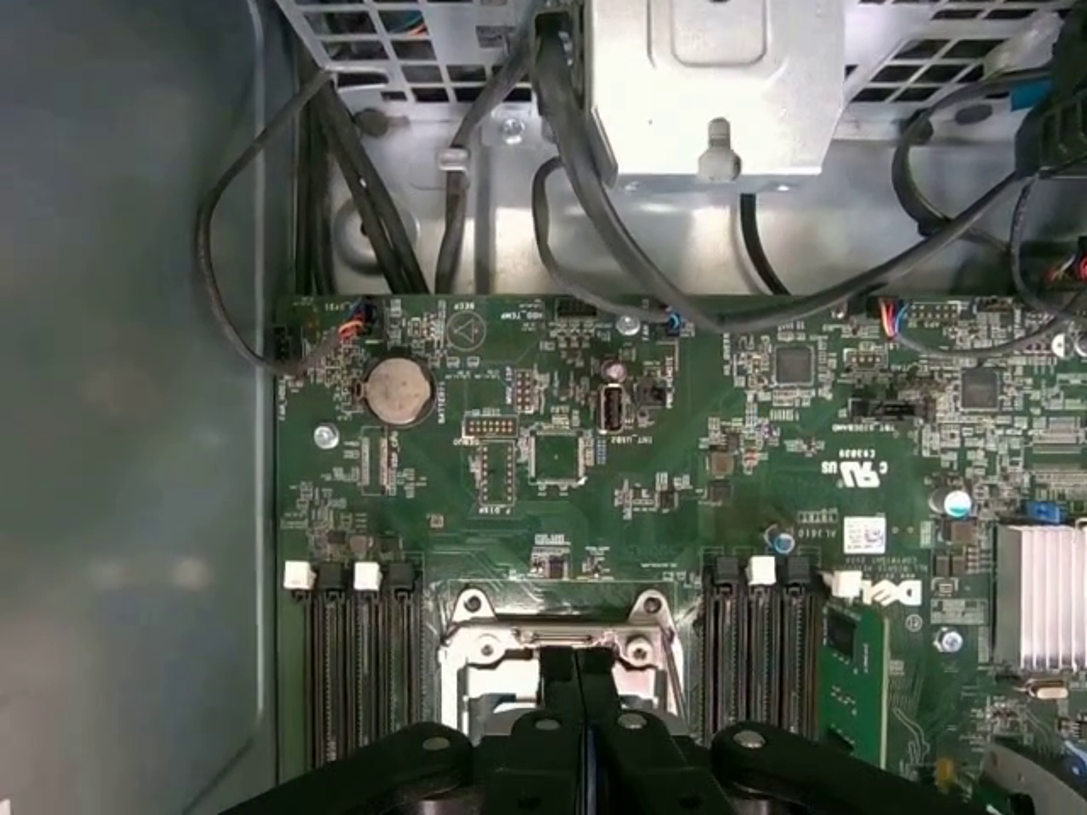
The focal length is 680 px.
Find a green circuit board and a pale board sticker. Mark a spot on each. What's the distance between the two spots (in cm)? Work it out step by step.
Green circuit board: at (546, 454), depth ≈ 21.0 cm
Pale board sticker: at (861, 533), depth ≈ 20.9 cm
Gap across the image ≈ 10.2 cm
Depth gap = 21.0 − 20.9 = 0.1 cm
Total distance = √(gap across the image² + depth gap²) = √(10.2² + 0.1²) = 10.2 cm
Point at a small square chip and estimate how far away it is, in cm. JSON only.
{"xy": [794, 360], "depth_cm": 20.9}
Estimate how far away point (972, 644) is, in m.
0.209
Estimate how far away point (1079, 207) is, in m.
0.211
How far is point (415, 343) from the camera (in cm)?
21.1
